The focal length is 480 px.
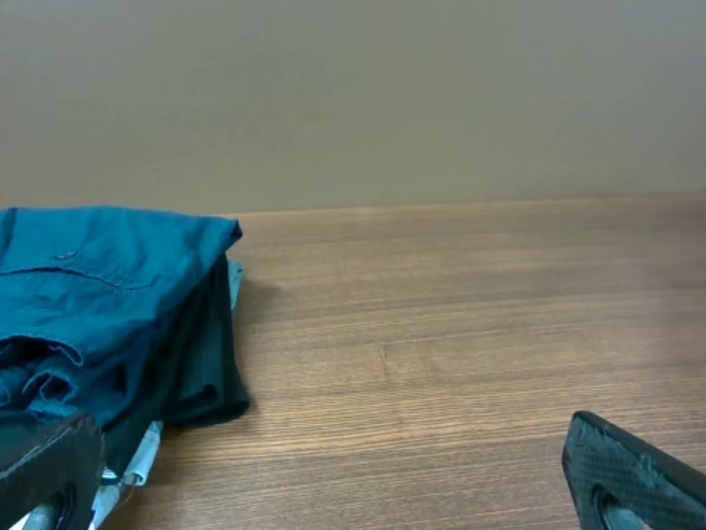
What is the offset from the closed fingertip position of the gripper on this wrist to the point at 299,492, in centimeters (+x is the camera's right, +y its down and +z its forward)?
(-2.7, 9.6, 17.6)

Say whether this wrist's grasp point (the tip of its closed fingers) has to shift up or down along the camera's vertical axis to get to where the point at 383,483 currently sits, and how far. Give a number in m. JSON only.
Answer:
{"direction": "down", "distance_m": 0.093}

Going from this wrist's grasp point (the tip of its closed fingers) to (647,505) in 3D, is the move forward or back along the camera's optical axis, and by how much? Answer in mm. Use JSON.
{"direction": "back", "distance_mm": 23}

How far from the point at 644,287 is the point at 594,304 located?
0.222ft

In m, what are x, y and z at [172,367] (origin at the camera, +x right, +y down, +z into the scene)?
(-0.113, 0.064, 0.294)

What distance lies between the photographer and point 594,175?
64.7cm

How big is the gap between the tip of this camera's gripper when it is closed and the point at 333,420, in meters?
0.233

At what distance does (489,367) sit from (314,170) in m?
0.336

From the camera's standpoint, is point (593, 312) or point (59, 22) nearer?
point (593, 312)

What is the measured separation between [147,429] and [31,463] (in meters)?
0.211

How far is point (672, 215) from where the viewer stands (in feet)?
1.996

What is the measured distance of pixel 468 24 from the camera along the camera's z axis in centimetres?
52.8

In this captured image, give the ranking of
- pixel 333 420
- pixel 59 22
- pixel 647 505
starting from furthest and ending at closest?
1. pixel 59 22
2. pixel 333 420
3. pixel 647 505

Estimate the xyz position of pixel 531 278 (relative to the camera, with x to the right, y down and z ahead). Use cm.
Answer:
(17.6, 1.4, 47.5)

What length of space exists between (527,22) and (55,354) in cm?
55.5

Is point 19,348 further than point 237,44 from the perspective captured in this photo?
No

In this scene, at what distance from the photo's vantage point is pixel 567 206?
0.628m

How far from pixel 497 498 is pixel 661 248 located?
1.305ft

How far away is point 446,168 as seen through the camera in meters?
0.614

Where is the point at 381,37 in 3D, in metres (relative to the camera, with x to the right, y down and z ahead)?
(0.031, -0.249, 0.523)

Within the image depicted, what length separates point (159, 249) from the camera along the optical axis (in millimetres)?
348

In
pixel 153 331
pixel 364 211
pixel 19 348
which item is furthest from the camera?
pixel 364 211

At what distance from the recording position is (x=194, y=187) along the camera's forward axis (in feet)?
1.916

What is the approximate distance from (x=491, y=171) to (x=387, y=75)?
0.615ft

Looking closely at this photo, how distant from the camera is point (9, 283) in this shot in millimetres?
300

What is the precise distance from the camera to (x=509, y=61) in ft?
1.819

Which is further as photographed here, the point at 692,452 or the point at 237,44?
the point at 237,44
